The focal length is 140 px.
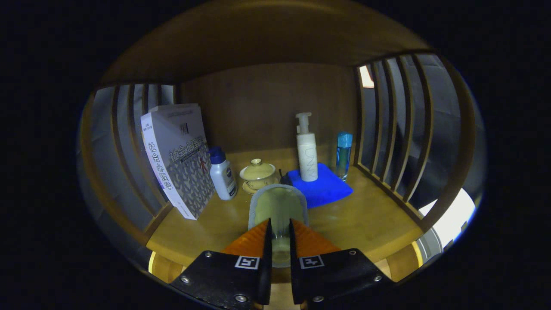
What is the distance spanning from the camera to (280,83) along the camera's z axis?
30.9 centimetres

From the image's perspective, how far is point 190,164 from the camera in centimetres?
24.3

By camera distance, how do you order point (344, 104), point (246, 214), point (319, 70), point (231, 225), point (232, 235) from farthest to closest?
point (344, 104), point (319, 70), point (246, 214), point (231, 225), point (232, 235)

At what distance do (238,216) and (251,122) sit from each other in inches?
10.26

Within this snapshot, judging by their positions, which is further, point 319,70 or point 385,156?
point 319,70

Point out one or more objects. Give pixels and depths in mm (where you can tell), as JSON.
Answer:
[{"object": "clear glass cup", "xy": [279, 201]}, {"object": "blue bottle", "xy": [343, 155], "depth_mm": 300}, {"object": "saucer", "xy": [247, 188], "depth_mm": 310}, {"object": "white pump bottle", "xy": [307, 151], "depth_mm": 304}, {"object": "blue cloth", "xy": [320, 185], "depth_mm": 295}, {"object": "wooden countertop", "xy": [370, 221], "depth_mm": 194}]

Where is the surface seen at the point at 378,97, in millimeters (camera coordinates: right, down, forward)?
(229, -169, 233)

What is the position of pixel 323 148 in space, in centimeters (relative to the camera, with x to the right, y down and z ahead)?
(12.9, -3.9, 39.2)

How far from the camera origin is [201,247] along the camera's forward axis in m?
0.166

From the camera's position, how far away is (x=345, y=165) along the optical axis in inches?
12.36

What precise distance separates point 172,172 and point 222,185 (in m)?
0.110

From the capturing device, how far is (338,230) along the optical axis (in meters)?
0.195

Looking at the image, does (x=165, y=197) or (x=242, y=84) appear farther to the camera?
(x=242, y=84)

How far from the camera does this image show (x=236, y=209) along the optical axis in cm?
26.7

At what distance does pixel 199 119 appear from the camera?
0.287 metres

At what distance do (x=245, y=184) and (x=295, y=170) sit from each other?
0.138 m

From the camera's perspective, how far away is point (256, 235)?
0.104 m

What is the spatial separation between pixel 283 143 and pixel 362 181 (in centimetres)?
24.3
